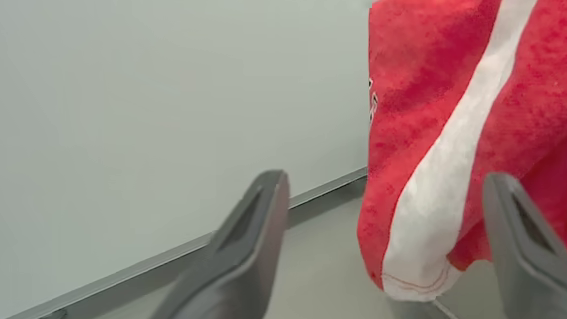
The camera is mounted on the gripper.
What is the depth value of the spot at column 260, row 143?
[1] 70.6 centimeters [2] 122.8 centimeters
[1]

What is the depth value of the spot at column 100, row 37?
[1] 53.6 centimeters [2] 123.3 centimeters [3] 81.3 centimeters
[1]

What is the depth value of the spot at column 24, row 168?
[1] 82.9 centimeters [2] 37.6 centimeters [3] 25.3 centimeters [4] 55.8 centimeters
[4]

